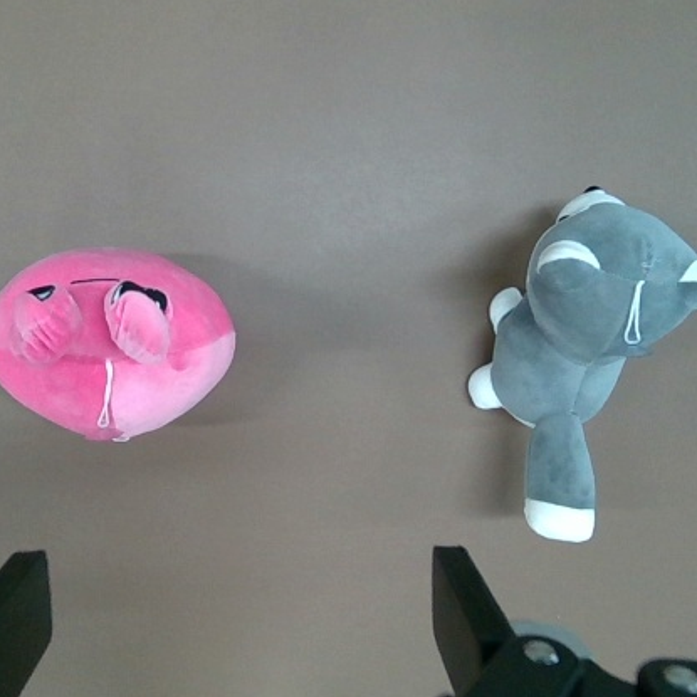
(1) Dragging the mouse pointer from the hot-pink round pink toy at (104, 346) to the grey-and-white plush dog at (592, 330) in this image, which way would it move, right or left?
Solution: right
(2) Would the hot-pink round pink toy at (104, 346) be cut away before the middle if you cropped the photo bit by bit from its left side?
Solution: yes
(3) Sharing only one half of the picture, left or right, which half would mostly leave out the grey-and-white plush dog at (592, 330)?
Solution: left
